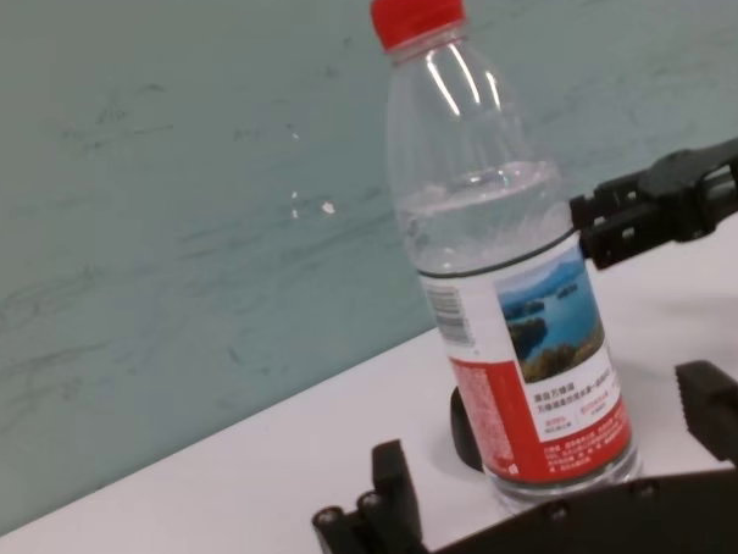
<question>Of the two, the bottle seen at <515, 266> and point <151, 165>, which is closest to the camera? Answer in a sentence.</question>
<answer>Between the bottle seen at <515, 266> and point <151, 165>, the one closer to the camera is the bottle seen at <515, 266>.</answer>
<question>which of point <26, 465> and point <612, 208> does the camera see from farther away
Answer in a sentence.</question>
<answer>Looking at point <26, 465> and point <612, 208>, the one further back is point <26, 465>.</answer>
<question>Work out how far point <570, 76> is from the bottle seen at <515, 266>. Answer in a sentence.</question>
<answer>The Euclidean distance from point <570, 76> to the bottle seen at <515, 266> measures 0.422 m.</answer>
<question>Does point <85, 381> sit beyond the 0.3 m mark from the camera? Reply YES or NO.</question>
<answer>YES</answer>
